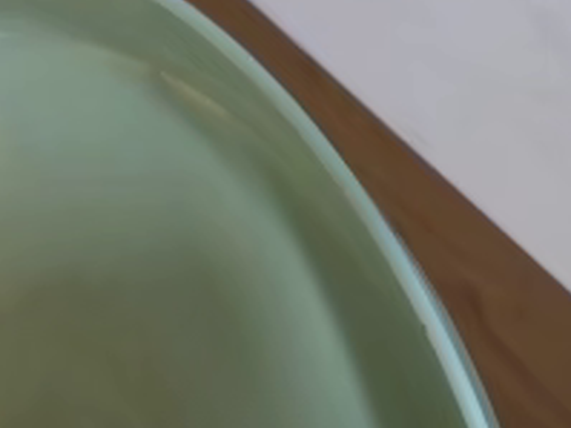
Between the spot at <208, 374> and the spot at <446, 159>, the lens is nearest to the spot at <208, 374>.
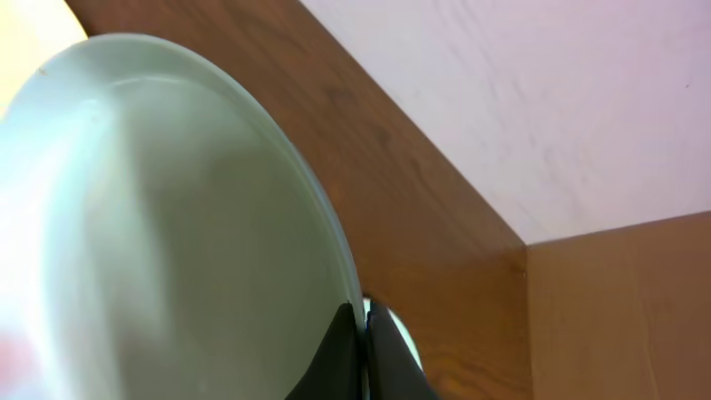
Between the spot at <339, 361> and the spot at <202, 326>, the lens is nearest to the spot at <339, 361>.
